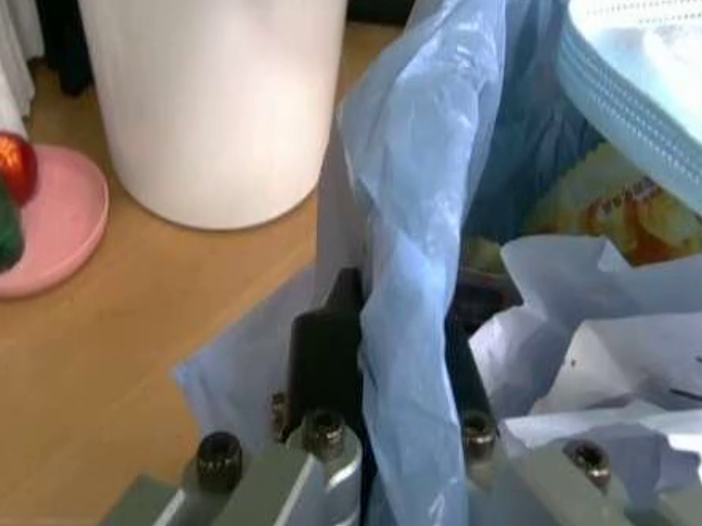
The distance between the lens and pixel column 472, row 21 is 5 inches.
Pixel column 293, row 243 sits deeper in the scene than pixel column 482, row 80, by 24 inches.
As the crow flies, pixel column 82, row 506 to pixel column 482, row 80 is 21 inches.
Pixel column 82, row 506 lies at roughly 19 inches from the camera.
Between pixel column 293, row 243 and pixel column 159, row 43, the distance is 10 inches.
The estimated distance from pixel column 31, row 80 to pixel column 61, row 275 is 12 inches.
